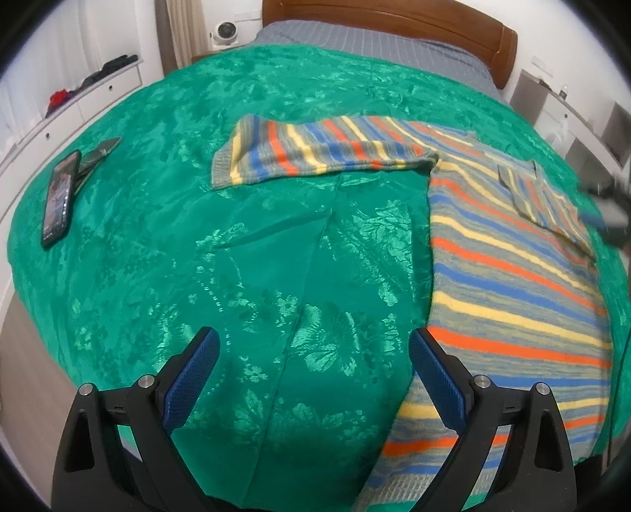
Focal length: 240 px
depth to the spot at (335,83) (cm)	41.7
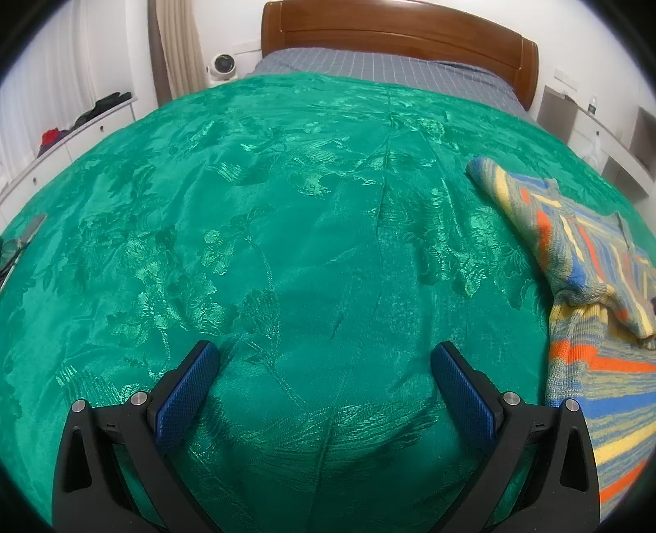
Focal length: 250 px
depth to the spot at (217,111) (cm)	32.5
